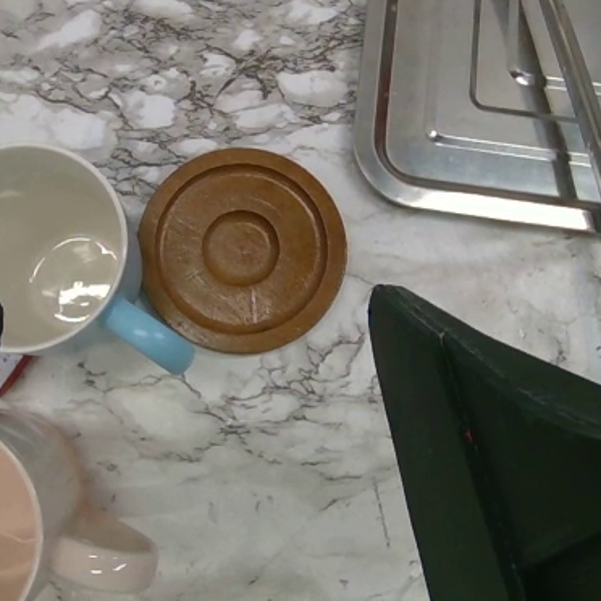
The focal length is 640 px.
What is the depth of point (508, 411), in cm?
8.1
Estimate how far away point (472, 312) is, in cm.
32.9
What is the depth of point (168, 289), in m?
0.329
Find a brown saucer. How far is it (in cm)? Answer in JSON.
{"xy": [239, 233], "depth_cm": 33.7}
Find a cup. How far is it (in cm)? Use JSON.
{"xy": [25, 222], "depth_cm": 30.7}
